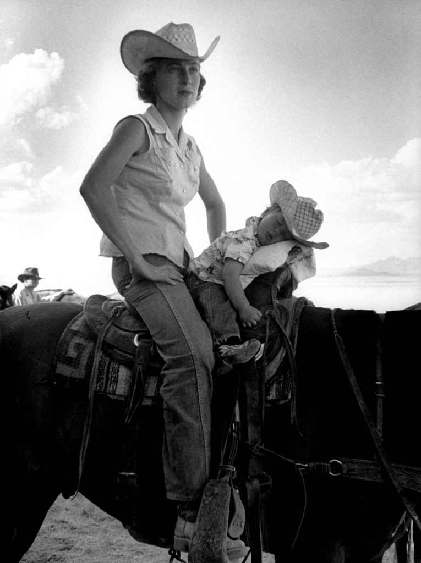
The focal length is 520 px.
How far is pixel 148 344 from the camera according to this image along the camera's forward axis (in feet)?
8.18

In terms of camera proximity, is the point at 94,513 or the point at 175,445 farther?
the point at 94,513

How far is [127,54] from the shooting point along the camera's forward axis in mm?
2791

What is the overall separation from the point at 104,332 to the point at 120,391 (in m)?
0.30

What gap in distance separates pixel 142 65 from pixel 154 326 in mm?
1408

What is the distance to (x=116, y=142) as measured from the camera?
8.21ft

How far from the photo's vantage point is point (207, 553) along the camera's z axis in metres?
2.19

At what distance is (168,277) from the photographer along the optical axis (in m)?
2.55

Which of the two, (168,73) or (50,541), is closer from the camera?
(168,73)

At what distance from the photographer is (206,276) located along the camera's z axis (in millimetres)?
2654

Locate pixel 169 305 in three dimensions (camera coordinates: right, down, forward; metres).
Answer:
(-0.19, 0.11, 2.46)

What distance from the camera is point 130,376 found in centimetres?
253

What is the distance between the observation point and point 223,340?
246cm

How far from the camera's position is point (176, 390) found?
2.33 meters

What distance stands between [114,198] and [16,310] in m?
0.95

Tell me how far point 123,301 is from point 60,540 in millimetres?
3244

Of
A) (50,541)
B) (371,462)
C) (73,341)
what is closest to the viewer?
(371,462)

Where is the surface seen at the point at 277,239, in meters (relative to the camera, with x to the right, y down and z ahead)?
(0.34, -0.21, 2.62)

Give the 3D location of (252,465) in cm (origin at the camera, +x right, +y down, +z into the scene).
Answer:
(19, 82, 233)

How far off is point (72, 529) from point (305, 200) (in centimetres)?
427

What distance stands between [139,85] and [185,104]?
0.30 meters

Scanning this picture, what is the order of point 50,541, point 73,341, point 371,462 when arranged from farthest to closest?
1. point 50,541
2. point 73,341
3. point 371,462
